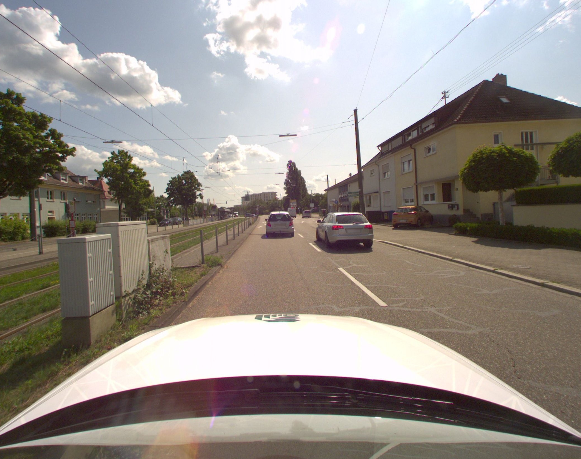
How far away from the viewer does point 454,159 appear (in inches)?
736

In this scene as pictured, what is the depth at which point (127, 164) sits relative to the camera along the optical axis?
39330mm

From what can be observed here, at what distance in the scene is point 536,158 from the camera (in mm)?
11689

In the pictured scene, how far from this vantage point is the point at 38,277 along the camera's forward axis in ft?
23.0

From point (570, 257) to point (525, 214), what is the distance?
7781mm

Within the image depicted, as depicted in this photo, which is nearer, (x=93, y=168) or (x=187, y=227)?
(x=187, y=227)

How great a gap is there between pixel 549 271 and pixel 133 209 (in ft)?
176

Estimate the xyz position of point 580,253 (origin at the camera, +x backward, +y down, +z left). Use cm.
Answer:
(-818, 62, -806)

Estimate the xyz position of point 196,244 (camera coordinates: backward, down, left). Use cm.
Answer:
(-1392, 76, 497)

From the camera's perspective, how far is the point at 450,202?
19.3 meters

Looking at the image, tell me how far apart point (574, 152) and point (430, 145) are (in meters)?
13.4

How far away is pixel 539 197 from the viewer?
13.4 metres

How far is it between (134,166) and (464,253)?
4521 cm

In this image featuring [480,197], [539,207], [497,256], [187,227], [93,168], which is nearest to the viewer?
[497,256]

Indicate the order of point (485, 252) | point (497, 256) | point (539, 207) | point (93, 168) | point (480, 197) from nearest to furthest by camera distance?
point (497, 256)
point (485, 252)
point (539, 207)
point (480, 197)
point (93, 168)

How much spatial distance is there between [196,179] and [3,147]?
53.8m

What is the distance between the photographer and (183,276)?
18.3 ft

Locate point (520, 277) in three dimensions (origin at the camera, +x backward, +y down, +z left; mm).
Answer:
(-6062, 976, -4774)

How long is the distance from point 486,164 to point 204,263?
1200 cm

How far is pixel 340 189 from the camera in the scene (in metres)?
61.4

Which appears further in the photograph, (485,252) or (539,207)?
(539,207)

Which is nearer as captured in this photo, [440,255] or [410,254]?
[440,255]

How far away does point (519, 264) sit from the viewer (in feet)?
23.2
